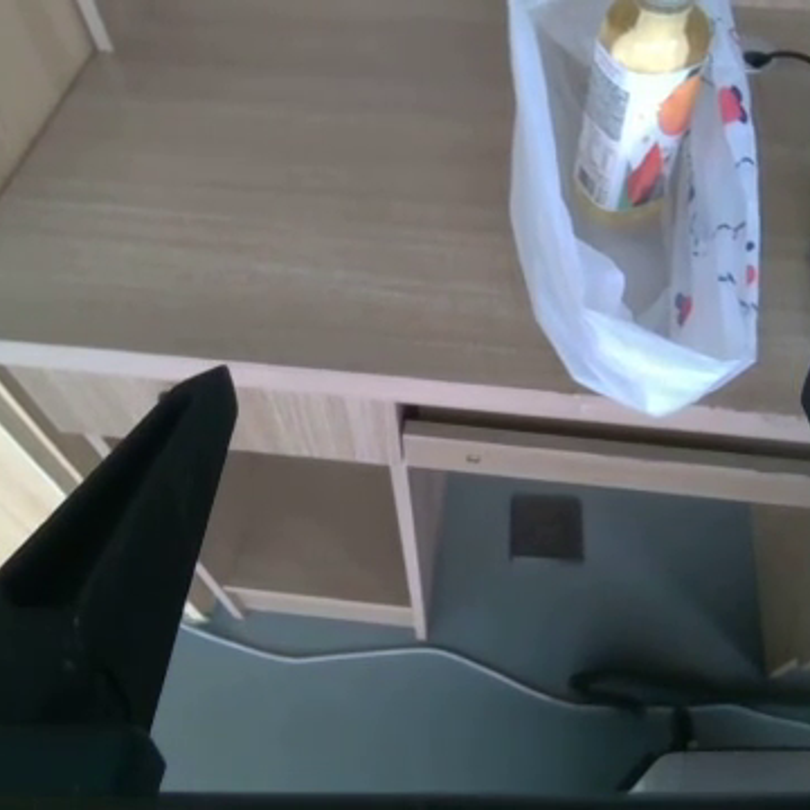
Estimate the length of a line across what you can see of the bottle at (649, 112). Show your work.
Physical size ≈ 6.5 cm
Opposite edges: (588, 97), (686, 122)
Size in pixels = sqrt((686 - 588)^2 + (122 - 97)^2) = 101 px
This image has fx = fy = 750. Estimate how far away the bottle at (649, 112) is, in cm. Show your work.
Depth = focal length * physical size / size in pixels = 750 * 6.5 / 101 = 48.3 cm
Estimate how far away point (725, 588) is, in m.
1.137
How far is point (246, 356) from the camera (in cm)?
47.6
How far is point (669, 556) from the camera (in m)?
1.165
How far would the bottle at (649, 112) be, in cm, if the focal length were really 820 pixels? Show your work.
Depth = focal length * physical size / size in pixels = 820 * 6.5 / 101 = 52.8 cm
